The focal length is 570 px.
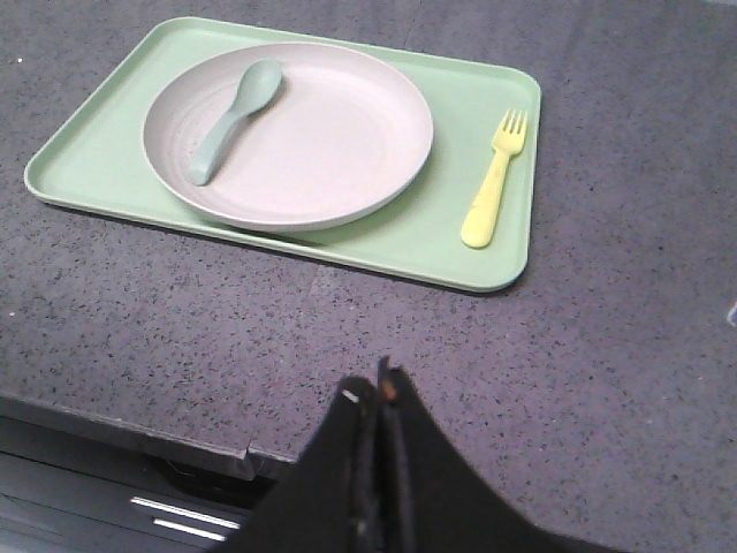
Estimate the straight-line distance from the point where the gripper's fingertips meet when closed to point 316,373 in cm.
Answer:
23.3

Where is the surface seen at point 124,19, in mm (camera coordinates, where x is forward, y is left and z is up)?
(590, 247, 251)

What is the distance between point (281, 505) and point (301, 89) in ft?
1.593

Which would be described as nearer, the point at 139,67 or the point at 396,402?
the point at 396,402

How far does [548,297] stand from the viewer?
0.385 meters

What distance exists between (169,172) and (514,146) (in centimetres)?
27.5

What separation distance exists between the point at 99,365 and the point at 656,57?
0.577 metres

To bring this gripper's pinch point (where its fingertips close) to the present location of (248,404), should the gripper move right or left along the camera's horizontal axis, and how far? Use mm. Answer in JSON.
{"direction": "left", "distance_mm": 71}

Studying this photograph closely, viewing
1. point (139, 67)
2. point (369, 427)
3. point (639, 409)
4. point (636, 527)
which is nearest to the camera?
point (369, 427)

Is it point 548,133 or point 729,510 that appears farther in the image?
point 548,133

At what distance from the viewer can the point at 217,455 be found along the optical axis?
0.315m

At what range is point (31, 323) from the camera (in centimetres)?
36.0

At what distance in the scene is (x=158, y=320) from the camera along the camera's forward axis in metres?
0.365

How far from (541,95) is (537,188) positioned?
0.126 m

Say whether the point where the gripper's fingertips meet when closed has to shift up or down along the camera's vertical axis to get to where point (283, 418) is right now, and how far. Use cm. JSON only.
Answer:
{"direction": "down", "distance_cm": 5.7}

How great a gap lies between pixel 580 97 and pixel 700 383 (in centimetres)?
29.1

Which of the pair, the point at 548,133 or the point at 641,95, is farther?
the point at 641,95

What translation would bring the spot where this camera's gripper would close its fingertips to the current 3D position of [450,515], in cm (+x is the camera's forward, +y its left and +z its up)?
(-4.9, -0.7, 0.2)

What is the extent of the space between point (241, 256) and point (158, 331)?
0.076m

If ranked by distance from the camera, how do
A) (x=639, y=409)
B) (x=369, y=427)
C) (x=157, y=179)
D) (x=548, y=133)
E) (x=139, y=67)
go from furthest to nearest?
(x=139, y=67) → (x=548, y=133) → (x=157, y=179) → (x=639, y=409) → (x=369, y=427)

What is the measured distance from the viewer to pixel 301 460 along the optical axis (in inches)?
3.21

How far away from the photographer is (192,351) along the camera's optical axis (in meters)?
0.351

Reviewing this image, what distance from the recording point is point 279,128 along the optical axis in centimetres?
48.1

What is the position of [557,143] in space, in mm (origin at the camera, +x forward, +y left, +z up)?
(487, -165, 102)

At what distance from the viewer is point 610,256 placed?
41.0 cm

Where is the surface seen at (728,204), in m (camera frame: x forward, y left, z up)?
(0.446, -0.283, 0.046)

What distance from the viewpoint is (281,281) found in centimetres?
38.7
